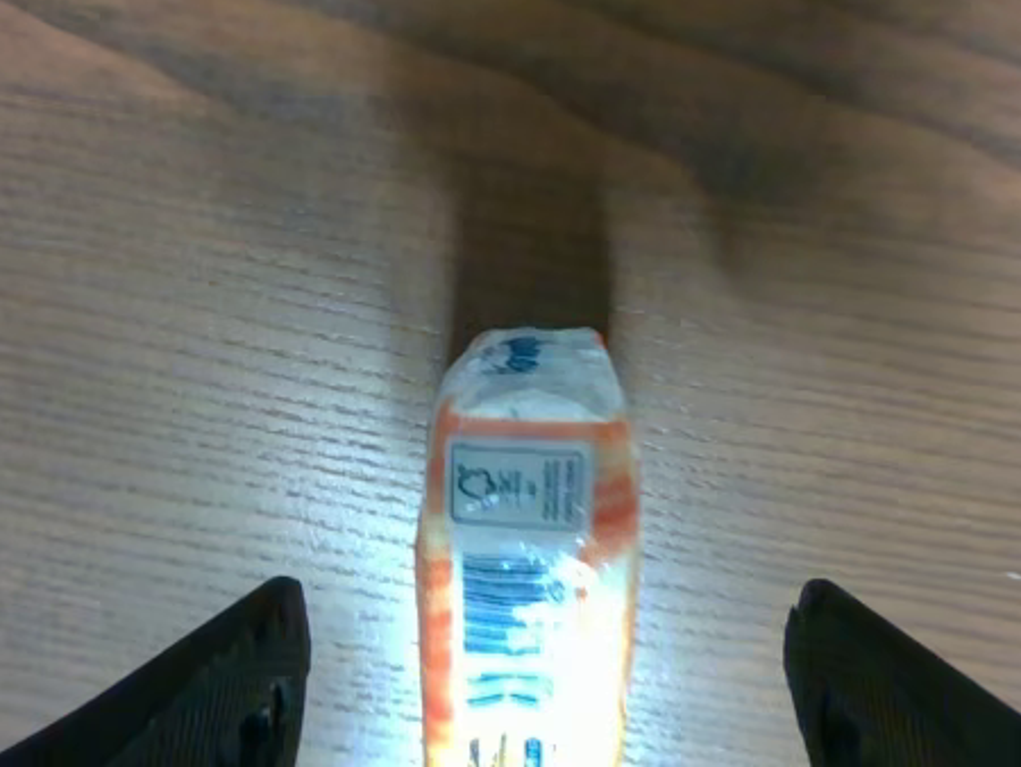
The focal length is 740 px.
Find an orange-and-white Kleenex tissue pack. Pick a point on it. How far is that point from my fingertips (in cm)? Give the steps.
Where the fingertips would meet: pixel (533, 620), depth ~ 9.5 cm
Orange-and-white Kleenex tissue pack: pixel (527, 548), depth ~ 9.4 cm
Ahead = object depth - fingertip depth = 9.4 - 9.5 = -0.1 cm
Right of the fingertips ~ -0.1 cm
Down from the fingertips ~ -1.0 cm
Distance = sqrt(ahead**2 + right**2 + down**2) = sqrt((-0.1)**2 + (-0.1)**2 + (-1.0)**2) = 1.0 cm
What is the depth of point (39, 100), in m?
0.129
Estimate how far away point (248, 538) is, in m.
0.151
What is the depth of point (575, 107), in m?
0.131
